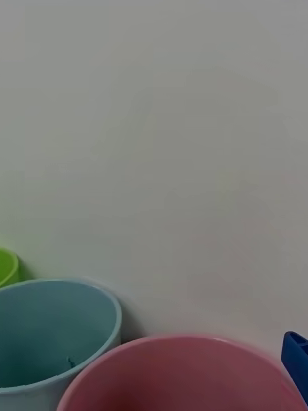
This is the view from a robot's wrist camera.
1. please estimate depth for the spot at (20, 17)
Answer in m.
0.36
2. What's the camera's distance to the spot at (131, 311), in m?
0.38
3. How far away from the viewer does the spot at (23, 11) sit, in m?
0.36
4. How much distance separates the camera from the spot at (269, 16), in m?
0.24
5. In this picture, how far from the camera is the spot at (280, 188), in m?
0.26
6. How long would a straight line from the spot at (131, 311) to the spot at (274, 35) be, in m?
0.27
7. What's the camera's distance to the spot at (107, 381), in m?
0.29
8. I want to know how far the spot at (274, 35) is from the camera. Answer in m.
0.24
